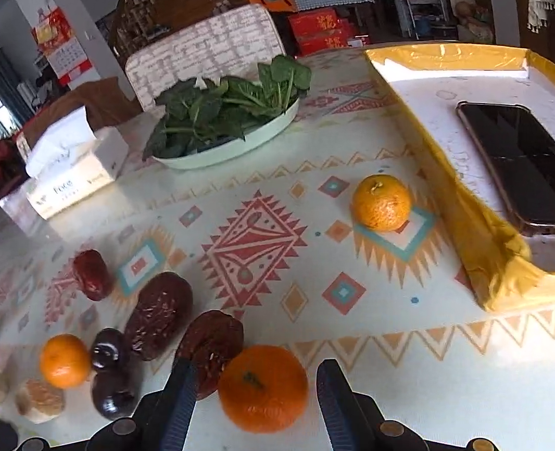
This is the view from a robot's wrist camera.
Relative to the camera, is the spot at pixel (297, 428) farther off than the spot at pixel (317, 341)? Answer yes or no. No.
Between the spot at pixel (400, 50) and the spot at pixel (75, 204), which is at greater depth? The spot at pixel (75, 204).
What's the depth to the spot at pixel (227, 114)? 0.272 metres.
